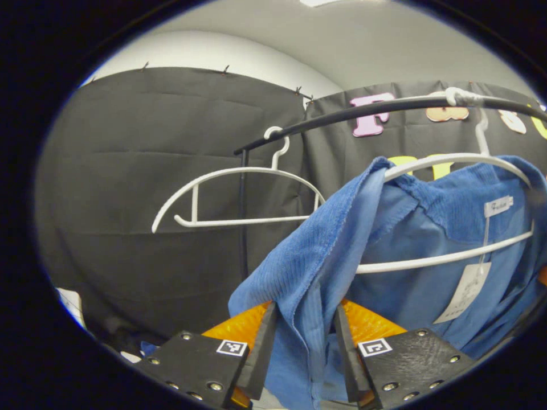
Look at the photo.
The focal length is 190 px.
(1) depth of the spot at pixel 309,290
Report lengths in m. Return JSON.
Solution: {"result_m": 0.103}
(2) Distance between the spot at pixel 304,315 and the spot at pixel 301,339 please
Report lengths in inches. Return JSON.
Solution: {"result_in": 0.9}
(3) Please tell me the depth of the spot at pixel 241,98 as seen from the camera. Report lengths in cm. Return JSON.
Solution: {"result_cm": 90.1}
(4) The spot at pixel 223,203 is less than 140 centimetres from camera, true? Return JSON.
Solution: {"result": true}
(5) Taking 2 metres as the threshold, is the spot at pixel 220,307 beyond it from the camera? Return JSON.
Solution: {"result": false}
